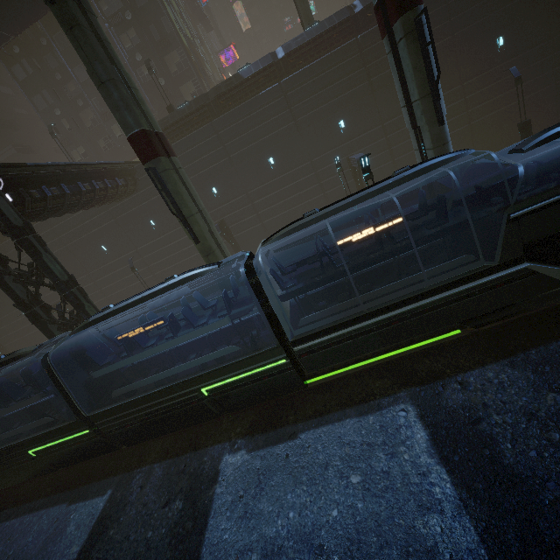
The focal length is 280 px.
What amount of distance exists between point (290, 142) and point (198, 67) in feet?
60.5

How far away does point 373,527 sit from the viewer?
6457 millimetres

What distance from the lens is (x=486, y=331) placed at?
378 inches

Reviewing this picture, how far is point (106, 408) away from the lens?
33.6ft

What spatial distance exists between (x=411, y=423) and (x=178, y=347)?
8.87m

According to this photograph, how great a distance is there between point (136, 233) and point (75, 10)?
718 inches

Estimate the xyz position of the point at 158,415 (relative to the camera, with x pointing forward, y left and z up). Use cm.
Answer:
(1028, 445, -496)

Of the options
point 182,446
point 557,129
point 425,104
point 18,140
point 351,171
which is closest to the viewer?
point 557,129

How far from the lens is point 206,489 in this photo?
923cm

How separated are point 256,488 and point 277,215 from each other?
798 inches

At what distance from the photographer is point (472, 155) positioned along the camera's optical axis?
22516mm

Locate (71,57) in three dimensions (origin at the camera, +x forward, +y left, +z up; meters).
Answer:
(28.89, 21.53, 22.98)

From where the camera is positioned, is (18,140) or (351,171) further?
(18,140)

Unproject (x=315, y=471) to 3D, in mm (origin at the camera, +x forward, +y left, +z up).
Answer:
(8156, -1032, -5569)

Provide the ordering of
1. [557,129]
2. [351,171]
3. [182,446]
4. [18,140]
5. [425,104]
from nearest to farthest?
1. [557,129]
2. [425,104]
3. [182,446]
4. [351,171]
5. [18,140]

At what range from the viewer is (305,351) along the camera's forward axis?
885 centimetres

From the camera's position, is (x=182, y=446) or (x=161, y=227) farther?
(x=161, y=227)

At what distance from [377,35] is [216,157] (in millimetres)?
14339

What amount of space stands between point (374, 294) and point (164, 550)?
31.7ft

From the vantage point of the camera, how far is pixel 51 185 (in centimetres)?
1558

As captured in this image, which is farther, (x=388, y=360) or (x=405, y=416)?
(x=388, y=360)

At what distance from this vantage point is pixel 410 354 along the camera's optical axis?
10.1 m

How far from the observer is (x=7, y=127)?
34906 millimetres
